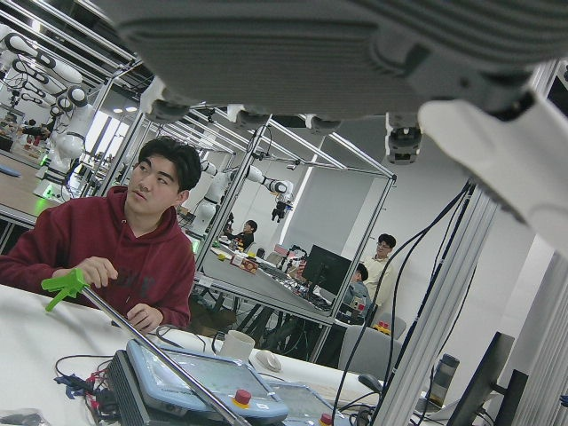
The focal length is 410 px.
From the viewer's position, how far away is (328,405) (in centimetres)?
112.4

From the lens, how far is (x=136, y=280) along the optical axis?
1309 mm

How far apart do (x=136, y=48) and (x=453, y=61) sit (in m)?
0.07

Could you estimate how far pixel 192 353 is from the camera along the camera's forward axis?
2.933ft

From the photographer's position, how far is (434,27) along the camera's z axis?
0.236 ft

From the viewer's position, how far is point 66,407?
68.5 cm

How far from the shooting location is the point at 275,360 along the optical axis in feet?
4.46

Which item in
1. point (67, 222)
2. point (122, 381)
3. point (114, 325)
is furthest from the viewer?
point (67, 222)

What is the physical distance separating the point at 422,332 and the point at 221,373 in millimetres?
417

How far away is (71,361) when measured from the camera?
32.88 inches

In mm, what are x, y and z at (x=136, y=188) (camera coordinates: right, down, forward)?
(-455, -69, 1251)

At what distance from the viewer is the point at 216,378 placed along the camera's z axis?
0.81m

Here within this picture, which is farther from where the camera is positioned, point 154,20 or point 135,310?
point 135,310

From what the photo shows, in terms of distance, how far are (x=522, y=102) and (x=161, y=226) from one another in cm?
137.6

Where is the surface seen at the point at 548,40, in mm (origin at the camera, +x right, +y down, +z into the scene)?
(45, -30, 71)

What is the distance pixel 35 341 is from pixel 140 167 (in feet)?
1.94

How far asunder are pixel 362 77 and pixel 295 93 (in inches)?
0.70

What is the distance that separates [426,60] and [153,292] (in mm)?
1385

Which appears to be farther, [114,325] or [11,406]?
[114,325]

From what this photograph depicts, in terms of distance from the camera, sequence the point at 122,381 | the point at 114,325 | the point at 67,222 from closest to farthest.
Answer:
the point at 122,381
the point at 114,325
the point at 67,222

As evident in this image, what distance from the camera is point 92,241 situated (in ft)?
4.03

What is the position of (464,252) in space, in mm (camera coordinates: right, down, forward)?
(351, 81, 805)

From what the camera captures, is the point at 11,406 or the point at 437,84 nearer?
the point at 437,84
